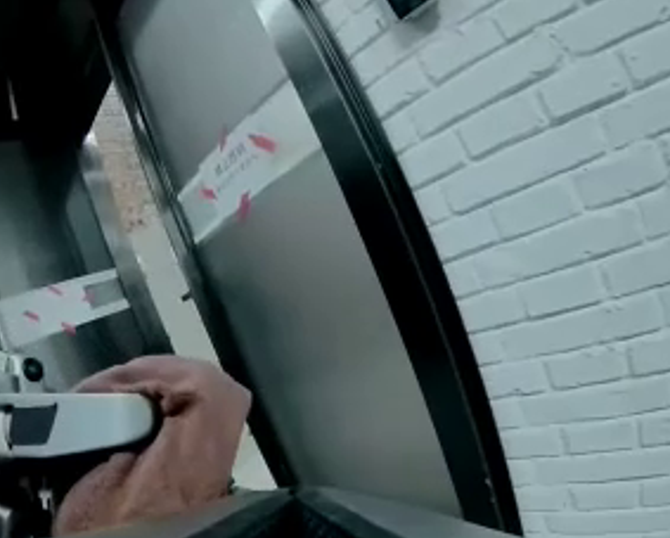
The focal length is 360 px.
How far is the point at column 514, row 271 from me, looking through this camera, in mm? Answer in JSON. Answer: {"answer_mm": 517}
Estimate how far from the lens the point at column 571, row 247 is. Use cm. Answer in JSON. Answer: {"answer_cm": 46.5}
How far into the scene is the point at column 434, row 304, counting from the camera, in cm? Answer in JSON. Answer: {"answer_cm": 56.2}
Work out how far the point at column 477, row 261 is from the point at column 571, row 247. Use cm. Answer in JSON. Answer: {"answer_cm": 14.1}
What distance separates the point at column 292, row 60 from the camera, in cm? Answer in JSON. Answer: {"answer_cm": 60.2}
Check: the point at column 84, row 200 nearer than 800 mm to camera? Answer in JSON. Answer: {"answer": false}
